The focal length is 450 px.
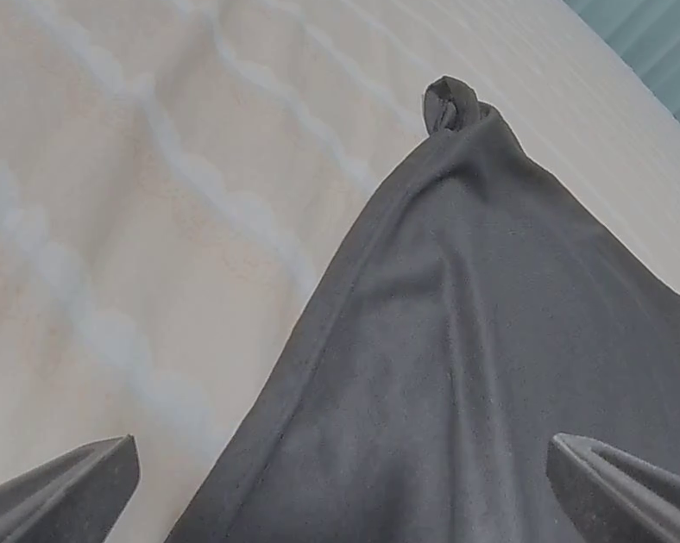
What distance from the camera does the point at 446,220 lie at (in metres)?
0.244

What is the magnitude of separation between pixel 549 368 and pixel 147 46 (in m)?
0.279

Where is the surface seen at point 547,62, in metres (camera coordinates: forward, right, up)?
(0.547, 0.292, 0.287)

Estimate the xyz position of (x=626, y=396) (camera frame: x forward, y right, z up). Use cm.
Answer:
(25.8, 18.6, -8.4)

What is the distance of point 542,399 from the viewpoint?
220 millimetres

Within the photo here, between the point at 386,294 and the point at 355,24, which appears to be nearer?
the point at 386,294

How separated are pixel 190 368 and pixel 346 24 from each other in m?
0.284

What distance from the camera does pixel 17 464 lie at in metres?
0.110

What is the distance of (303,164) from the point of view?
0.729 feet

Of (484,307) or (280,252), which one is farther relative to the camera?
(484,307)

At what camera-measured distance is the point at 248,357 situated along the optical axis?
0.536 ft

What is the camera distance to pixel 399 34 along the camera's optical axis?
34.8 centimetres

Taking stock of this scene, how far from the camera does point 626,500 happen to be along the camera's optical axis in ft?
0.208

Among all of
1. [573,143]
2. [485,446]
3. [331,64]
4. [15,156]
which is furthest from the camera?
[573,143]

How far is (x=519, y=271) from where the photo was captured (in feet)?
0.859

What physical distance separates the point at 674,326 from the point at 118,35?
1.536 ft

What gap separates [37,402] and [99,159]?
0.319 ft

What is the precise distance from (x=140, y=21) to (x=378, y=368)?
0.219 metres

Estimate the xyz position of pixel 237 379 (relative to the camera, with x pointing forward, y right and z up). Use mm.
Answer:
(157, -37, -39)

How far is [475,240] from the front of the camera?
0.250 m

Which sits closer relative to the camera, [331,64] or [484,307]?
[484,307]

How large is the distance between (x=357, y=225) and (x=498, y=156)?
0.398ft

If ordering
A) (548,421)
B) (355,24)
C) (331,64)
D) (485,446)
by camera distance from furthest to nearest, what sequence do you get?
1. (355,24)
2. (331,64)
3. (548,421)
4. (485,446)
